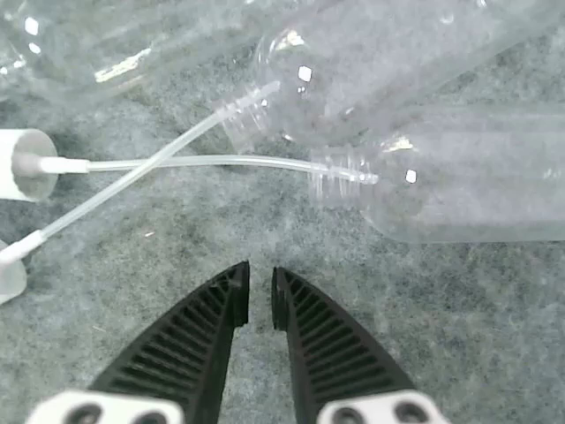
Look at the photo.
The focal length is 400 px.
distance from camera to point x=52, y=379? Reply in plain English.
The distance from the camera to point x=52, y=379 is 0.135 m.
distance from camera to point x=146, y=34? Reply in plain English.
The distance from the camera to point x=146, y=34 is 0.149 m.
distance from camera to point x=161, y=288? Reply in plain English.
The distance from the camera to point x=161, y=288 is 0.138 m.
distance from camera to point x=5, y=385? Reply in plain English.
The distance from the camera to point x=5, y=385 is 0.134 m.
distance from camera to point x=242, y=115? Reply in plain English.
The distance from the camera to point x=242, y=115 is 0.131 m.
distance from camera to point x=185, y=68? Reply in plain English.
The distance from the camera to point x=185, y=68 is 0.148 m.
